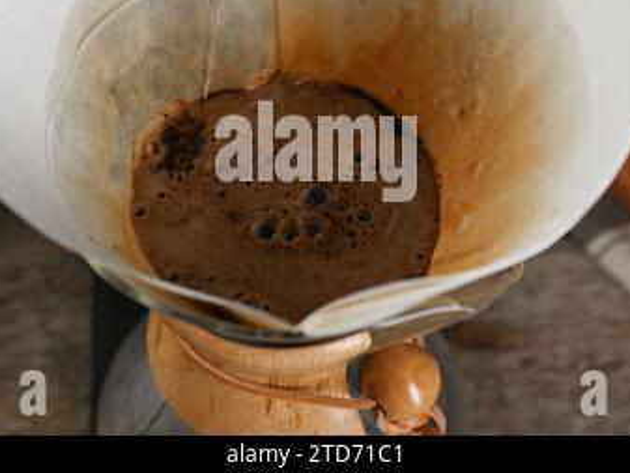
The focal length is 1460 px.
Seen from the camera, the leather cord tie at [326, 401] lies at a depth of 45.0 centimetres.
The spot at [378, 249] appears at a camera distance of 46.8 centimetres.
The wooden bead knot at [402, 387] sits 44.1 centimetres from the camera.
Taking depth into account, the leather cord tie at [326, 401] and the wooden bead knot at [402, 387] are 2.6 centimetres apart.
